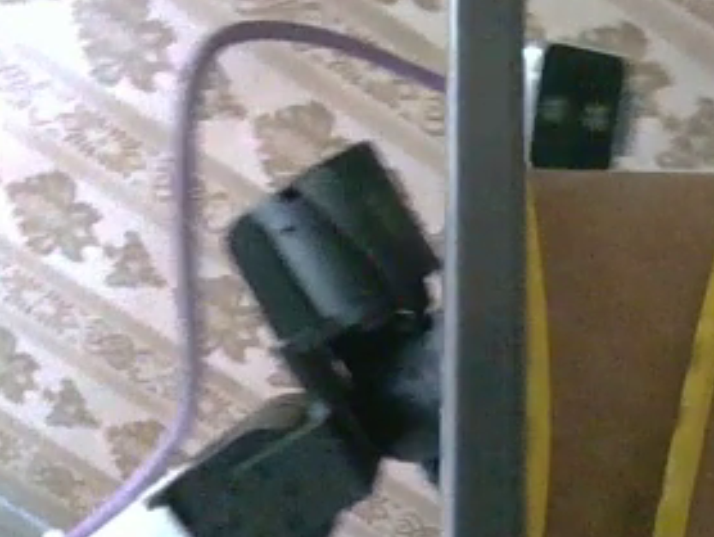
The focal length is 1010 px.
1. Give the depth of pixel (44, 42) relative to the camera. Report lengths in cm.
The z-distance from the camera to pixel (44, 42) is 68.3 cm.
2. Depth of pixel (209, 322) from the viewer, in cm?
Pixel (209, 322) has a depth from the camera of 70.9 cm.
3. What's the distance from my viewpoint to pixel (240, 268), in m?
Looking through the camera, pixel (240, 268) is about 0.389 m away.
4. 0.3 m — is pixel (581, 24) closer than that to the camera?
no
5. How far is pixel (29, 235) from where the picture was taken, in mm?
In this image, the depth of pixel (29, 235) is roughly 742 mm.
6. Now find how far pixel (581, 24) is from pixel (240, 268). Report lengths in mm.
Pixel (240, 268) and pixel (581, 24) sit about 295 mm from each other.
